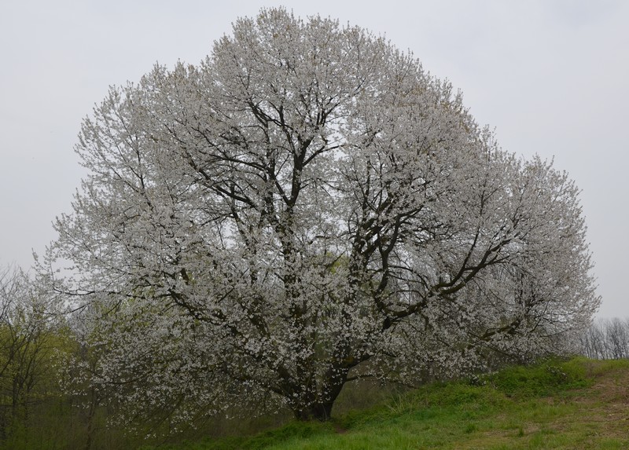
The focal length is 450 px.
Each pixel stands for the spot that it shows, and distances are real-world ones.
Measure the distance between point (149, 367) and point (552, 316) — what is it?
11925 mm

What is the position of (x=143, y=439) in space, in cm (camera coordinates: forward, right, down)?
(1472, -561, 705)

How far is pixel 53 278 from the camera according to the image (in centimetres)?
1139

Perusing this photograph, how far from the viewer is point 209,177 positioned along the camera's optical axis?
1332cm

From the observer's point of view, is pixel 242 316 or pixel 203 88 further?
pixel 203 88

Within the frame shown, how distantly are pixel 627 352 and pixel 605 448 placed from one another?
6113 cm

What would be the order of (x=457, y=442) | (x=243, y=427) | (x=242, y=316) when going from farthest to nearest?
(x=243, y=427)
(x=242, y=316)
(x=457, y=442)

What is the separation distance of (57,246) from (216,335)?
4.95 meters

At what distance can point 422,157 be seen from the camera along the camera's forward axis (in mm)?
11305

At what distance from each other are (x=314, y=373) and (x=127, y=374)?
5.28 m

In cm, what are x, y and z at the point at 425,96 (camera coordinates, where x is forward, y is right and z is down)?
(1279, 317, -366)

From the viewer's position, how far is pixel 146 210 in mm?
11000

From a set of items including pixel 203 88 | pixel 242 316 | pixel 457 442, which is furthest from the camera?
pixel 203 88

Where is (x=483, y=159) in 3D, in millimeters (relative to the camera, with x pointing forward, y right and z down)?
(12266, 4635, -1785)

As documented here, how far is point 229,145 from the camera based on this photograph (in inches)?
530

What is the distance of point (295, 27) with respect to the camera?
43.9ft

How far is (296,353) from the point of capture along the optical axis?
11.4 metres

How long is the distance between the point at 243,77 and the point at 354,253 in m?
6.14

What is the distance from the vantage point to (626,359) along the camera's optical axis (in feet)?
48.6

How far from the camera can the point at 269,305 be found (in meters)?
12.3

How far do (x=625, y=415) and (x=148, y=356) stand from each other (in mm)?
10856

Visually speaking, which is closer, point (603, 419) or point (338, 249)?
point (603, 419)
